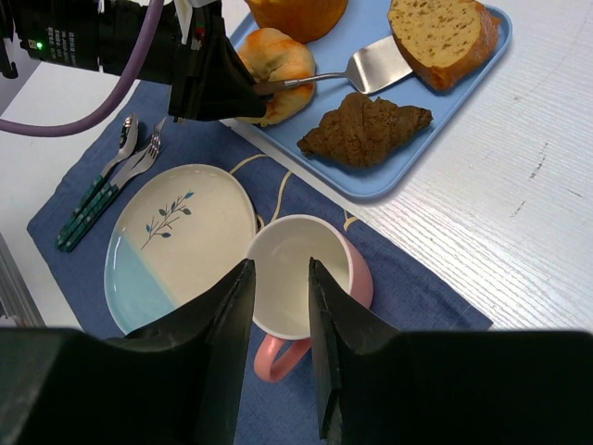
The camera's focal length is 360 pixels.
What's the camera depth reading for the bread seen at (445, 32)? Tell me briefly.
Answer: 33.0 cm.
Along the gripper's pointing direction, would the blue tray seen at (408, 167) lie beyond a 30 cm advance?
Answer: No.
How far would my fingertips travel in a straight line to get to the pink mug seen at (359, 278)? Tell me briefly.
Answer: 11.7 cm, roughly.
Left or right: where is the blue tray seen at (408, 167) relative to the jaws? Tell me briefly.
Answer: Right, as far as I can tell.
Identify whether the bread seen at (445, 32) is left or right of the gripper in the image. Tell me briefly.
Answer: The bread seen at (445, 32)? right.
